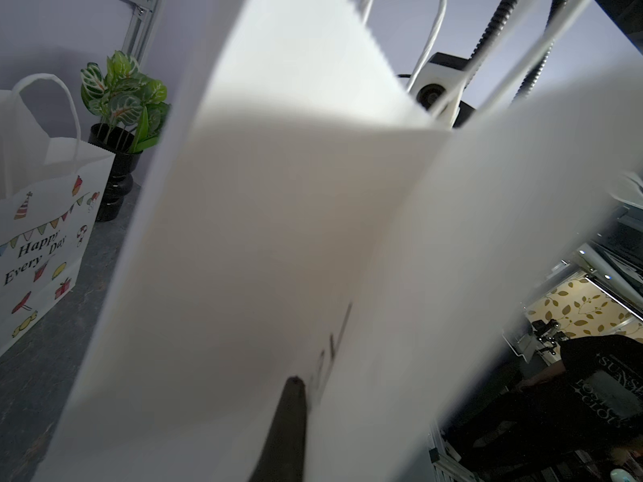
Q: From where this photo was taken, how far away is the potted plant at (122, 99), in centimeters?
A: 47.7 centimeters
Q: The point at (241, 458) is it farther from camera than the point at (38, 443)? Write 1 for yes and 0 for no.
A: 0
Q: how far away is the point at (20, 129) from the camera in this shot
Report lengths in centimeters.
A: 28.7 centimeters
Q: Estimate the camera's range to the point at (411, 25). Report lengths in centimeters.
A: 59.8 centimeters
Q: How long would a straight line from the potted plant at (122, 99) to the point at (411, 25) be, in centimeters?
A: 61.0 centimeters
